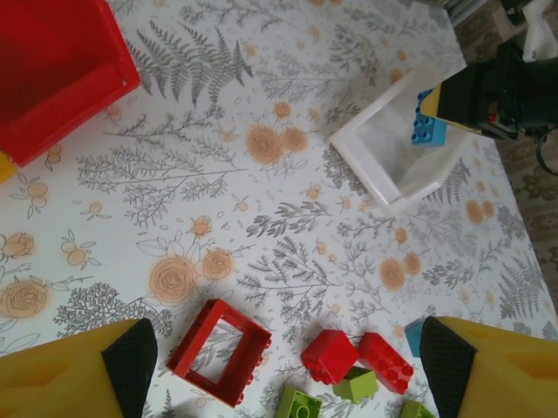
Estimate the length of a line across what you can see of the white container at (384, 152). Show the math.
True span ≈ 11.9 cm
Opposite edges: (377, 99), (443, 181)
Span in pixels = √((443 - 377)² + (181 - 99)²) = 105 px
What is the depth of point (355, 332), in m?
0.371
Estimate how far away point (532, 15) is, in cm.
29.1
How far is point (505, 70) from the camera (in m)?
0.285
